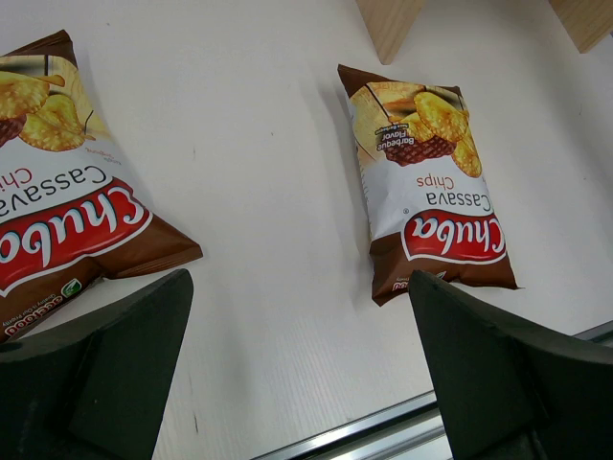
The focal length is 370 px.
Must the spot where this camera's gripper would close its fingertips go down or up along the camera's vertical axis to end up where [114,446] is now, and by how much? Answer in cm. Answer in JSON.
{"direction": "down", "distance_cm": 3.2}

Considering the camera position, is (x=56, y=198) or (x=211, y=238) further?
(x=211, y=238)

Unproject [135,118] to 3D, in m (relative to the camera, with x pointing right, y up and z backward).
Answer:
(-0.196, 0.131, -0.421)

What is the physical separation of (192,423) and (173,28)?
46.2cm

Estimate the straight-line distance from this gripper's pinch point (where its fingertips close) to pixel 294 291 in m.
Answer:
0.243

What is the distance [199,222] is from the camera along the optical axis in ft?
1.292

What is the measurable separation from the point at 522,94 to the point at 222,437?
61.5 centimetres

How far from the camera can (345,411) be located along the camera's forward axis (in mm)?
358

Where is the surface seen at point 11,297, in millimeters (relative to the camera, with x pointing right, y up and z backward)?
(-226, -49, -281)

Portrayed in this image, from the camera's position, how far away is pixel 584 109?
586 millimetres

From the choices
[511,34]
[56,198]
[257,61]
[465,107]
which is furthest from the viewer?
[511,34]

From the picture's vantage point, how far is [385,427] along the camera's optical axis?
1.184ft

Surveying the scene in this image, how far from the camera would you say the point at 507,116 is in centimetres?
54.4

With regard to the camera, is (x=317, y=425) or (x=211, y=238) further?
(x=211, y=238)

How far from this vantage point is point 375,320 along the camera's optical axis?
1.298 ft

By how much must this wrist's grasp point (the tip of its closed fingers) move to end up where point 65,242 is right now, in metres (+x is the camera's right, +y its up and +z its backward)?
(-0.190, 0.012, -0.144)

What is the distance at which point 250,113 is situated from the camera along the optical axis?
0.455m

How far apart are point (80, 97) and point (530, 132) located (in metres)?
0.579

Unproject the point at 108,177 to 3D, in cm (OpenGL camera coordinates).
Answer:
(-17.4, 4.9, -32.3)

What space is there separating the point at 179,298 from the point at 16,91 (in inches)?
12.25

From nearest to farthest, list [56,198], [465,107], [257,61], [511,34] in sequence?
[56,198] < [465,107] < [257,61] < [511,34]

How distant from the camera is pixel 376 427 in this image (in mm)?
359

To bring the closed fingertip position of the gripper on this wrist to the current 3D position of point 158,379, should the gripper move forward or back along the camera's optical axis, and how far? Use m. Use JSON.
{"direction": "back", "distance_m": 0.034}

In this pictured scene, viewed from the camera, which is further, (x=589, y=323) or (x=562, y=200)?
(x=562, y=200)

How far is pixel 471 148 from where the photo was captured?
0.416 metres

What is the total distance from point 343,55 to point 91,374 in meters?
0.531

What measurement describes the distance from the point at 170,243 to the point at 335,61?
0.343 m
